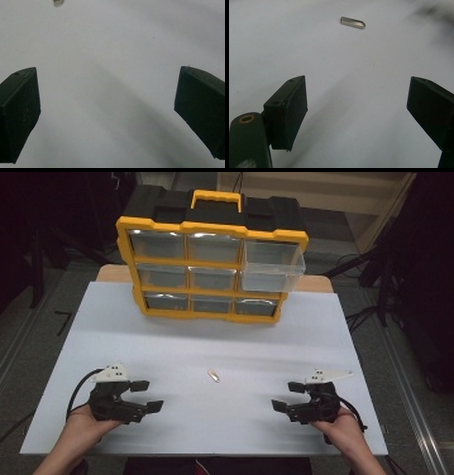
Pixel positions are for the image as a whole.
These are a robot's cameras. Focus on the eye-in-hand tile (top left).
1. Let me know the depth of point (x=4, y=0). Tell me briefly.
Around 243 mm.
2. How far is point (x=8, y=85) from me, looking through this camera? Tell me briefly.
About 77 mm.
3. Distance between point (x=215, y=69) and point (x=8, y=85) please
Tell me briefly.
approx 139 mm
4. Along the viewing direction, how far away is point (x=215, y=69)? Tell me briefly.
Estimated at 148 mm.
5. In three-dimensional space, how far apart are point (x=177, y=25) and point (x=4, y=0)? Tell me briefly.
It's about 222 mm.
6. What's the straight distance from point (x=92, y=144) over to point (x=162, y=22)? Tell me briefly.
It's about 121 mm.
